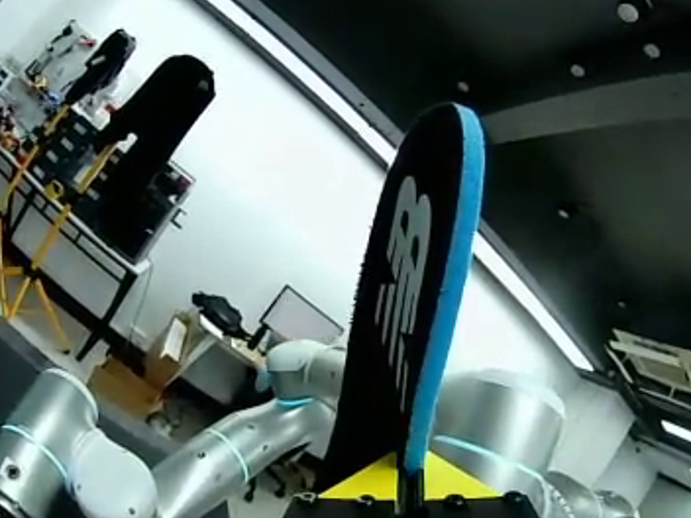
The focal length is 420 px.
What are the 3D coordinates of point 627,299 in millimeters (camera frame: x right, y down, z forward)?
(2895, 371, 3566)

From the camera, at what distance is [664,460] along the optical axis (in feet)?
12.917

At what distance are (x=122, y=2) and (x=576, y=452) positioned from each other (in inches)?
262.79

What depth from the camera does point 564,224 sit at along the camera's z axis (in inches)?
140.12

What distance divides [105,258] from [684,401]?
5.484 meters

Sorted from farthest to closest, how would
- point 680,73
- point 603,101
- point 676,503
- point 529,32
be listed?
point 676,503, point 529,32, point 603,101, point 680,73

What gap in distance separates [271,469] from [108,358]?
140.7 centimetres

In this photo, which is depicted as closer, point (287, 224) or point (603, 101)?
point (603, 101)

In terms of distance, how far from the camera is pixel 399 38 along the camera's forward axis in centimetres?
298.8

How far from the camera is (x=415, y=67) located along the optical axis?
3.065m

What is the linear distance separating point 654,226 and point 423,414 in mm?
3436

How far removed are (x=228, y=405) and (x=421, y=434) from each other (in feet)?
10.783

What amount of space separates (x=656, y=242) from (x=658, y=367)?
1.223 m

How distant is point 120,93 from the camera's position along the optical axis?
270.0 centimetres

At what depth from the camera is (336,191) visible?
3331mm

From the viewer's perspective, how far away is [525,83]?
2424 millimetres

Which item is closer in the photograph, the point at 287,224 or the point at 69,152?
the point at 69,152

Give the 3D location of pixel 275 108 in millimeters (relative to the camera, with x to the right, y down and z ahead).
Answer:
(-579, -1189, 3124)

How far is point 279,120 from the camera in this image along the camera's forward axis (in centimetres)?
314.4

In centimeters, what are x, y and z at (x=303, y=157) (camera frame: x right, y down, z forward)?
(-34.7, -80.0, 322.2)

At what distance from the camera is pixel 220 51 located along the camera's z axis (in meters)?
2.941

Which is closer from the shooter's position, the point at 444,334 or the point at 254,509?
the point at 444,334

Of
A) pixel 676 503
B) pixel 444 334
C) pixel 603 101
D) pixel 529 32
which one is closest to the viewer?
pixel 444 334
